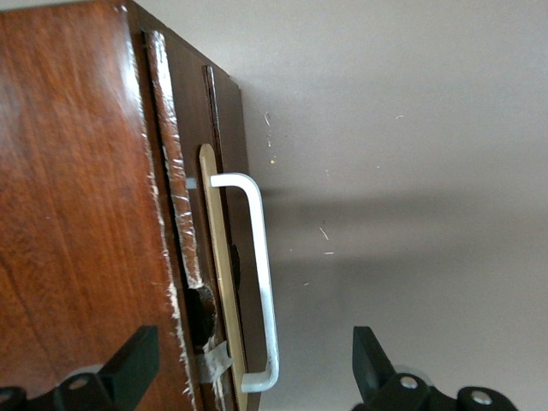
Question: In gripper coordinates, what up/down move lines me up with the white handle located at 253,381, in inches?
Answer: It's 2.8 in down in the gripper's frame.

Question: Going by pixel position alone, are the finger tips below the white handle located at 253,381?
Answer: No.

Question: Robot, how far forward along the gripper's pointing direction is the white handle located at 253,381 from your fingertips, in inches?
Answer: Around 2.8 in forward.

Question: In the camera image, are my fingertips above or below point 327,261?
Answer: The fingertips appear below point 327,261 in the camera image.

